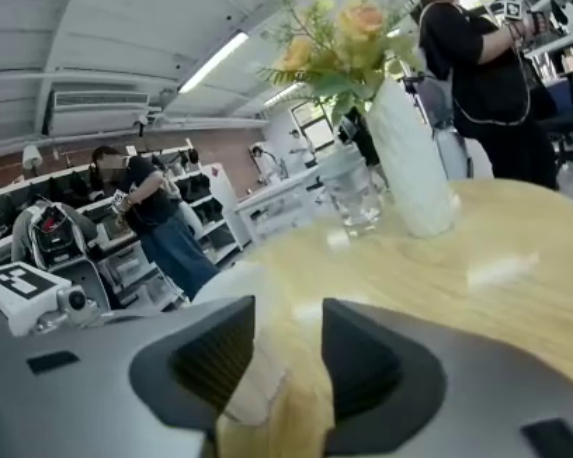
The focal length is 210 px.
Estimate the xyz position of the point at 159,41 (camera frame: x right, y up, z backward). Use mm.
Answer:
(-1527, 2104, -1660)

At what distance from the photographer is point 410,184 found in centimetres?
21.3

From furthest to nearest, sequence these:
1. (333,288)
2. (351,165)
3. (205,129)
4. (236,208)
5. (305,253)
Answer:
1. (205,129)
2. (236,208)
3. (305,253)
4. (351,165)
5. (333,288)

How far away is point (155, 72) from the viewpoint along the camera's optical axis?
7.015 feet

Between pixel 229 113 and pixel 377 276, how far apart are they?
5065mm

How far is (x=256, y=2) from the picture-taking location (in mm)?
1654

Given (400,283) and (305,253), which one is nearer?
(400,283)

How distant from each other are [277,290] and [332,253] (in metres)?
0.108

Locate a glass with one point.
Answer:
[358, 203]

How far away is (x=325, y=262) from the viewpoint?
338 mm

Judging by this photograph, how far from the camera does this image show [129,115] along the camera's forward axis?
2.381 meters

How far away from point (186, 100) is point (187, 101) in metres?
0.090

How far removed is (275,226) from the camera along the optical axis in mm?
1621

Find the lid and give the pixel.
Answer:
(250, 380)

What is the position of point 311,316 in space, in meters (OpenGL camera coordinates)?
(0.027, -0.101, -0.238)

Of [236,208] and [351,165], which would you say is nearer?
[351,165]

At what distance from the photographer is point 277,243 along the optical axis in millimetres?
540

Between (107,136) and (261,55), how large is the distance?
9.336 feet

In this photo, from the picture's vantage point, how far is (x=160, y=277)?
7.239ft
